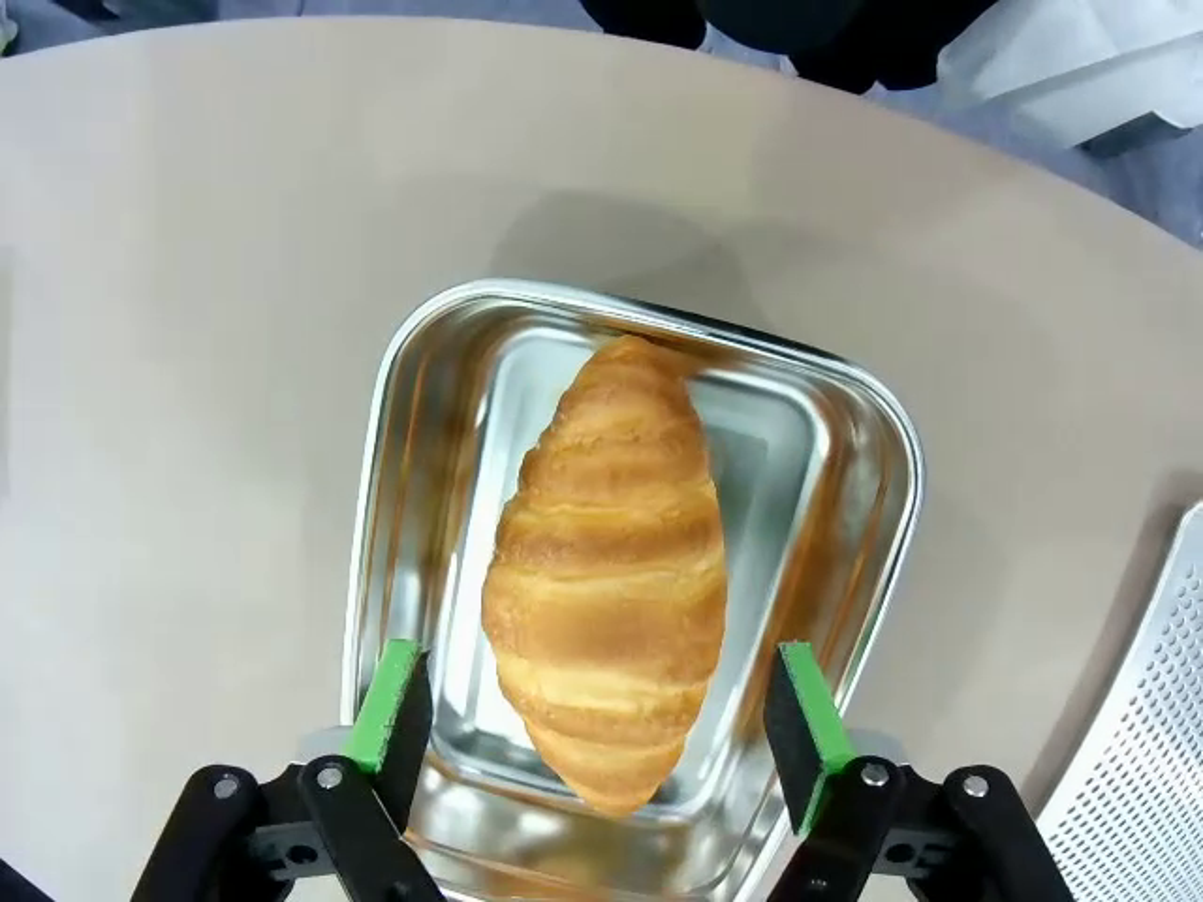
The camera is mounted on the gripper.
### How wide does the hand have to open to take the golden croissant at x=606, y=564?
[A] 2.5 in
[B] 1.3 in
A

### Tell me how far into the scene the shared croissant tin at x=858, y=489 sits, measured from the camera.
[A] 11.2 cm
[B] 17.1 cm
B

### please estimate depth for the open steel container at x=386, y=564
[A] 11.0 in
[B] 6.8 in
B

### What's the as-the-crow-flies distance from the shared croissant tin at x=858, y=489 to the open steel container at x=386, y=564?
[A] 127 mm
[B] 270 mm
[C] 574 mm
A

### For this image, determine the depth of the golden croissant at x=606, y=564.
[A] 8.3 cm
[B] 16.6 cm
B

